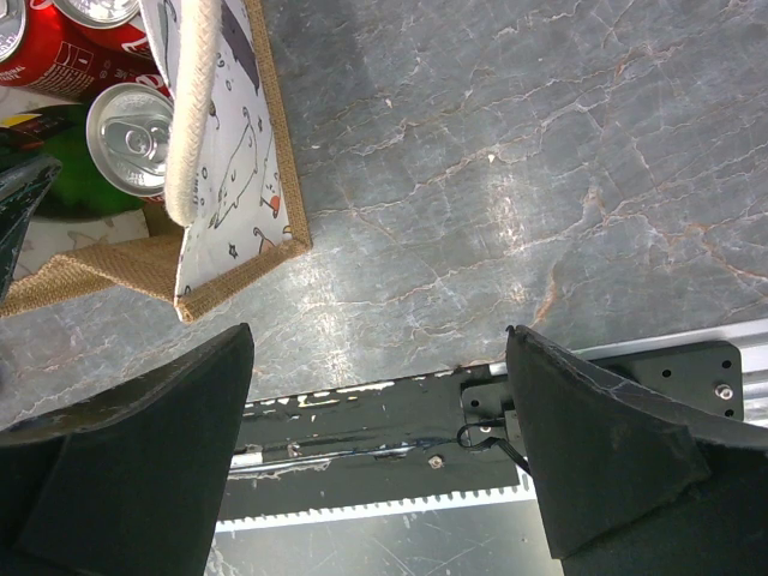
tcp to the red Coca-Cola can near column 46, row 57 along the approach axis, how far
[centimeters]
about 15.1 centimeters
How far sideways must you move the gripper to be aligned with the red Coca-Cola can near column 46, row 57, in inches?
left 6.4 inches
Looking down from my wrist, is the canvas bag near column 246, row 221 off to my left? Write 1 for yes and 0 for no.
1
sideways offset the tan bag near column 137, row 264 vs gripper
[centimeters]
left 11.8 centimeters
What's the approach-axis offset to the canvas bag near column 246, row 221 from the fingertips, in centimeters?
about 12.3 centimeters
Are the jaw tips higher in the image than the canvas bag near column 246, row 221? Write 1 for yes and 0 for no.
0
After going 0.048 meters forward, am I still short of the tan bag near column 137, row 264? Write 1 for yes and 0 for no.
1
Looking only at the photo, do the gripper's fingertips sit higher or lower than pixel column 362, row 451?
higher
